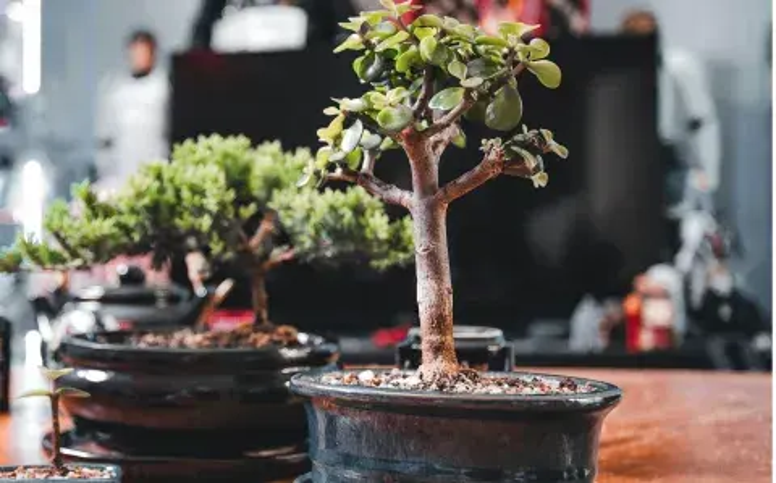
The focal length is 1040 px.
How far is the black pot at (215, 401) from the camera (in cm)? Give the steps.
Edges: (58, 357), (334, 359)
Real span ≈ 27.4 cm
Apparent span = √((334 - 58)² + (359 - 357)²) = 276 px
Depth = focal length · real span / apparent span = 1040 · 27.4 / 276 = 103.2 cm
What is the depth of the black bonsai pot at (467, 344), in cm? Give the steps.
Edges: (396, 346), (513, 349)
Real span ≈ 13.6 cm
Apparent span = √((513 - 396)² + (349 - 346)²) = 117 px
Depth = focal length · real span / apparent span = 1040 · 13.6 / 117 = 120.9 cm
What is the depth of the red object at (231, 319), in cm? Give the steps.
Edges: (208, 319), (253, 319)
Real span ≈ 17.7 cm
Apparent span = 253 - 208 = 45 px
Depth = focal length · real span / apparent span = 1040 · 17.7 / 45 = 409.1 cm
